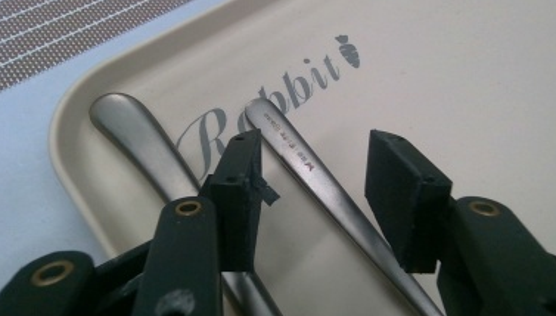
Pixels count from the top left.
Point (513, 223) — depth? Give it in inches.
Roughly 2.5 inches
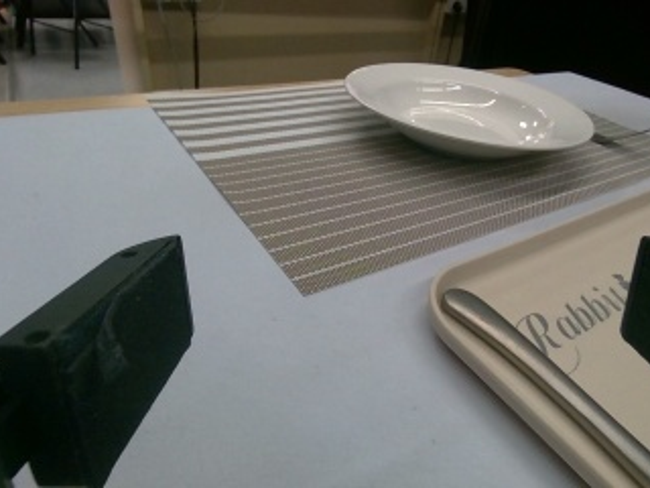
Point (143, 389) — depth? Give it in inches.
Roughly 3.0 inches
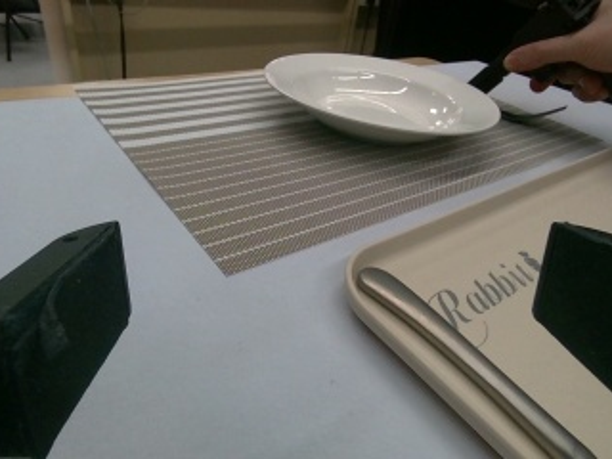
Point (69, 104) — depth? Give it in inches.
Roughly 13.5 inches
